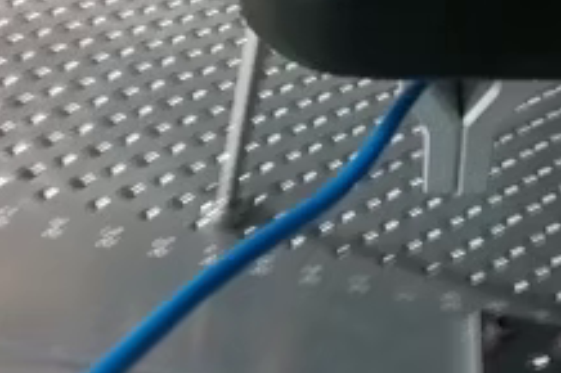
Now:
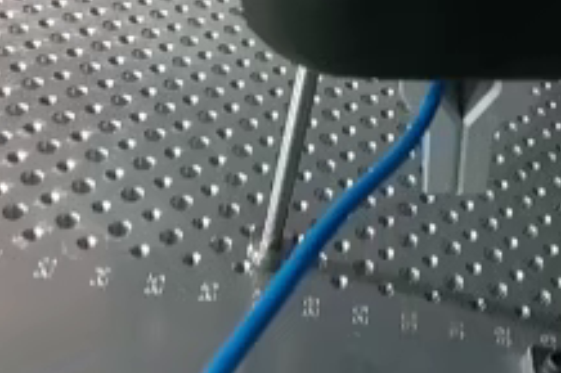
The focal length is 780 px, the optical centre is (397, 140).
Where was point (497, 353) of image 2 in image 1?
[443, 317]
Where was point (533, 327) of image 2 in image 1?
[483, 294]
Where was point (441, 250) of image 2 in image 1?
[400, 216]
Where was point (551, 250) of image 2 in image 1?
[510, 220]
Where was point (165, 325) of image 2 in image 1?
[118, 273]
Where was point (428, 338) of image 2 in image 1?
[376, 298]
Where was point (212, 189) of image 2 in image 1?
[177, 147]
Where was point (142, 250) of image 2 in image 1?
[103, 203]
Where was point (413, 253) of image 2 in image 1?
[371, 217]
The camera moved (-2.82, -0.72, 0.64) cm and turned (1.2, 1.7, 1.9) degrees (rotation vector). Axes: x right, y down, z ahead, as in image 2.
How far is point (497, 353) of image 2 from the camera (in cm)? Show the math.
Same point in image 1: (443, 317)
Lens distortion: small
Without the rotation = (443, 317) rotated by (-1.2, -1.7, -1.9) degrees = (426, 333)
Parallax in x = 426 - 497 = -71 px
Pixels from centre = 426 - 397 = 29 px
Depth = (focal length * move right - pixels from centre * move ahead) / parallax = (780 * (-2.82) - 29 * 0.64) / (-71) = (-2199.6 - 18.56) / (-71) = -2218.16 / (-71) = 31.2 cm
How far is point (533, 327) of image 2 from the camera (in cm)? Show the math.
Same point in image 1: (483, 294)
Lens distortion: small
Without the rotation = (483, 294) rotated by (-1.2, -1.7, -1.9) degrees = (465, 308)
Parallax in x = 465 - 533 = -68 px
Pixels from centre = 465 - 397 = 68 px
Depth = (focal length * move right - pixels from centre * move ahead) / parallax = (780 * (-2.82) - 68 * 0.64) / (-68) = (-2199.6 - 43.52) / (-68) = -2243.12 / (-68) = 33.0 cm
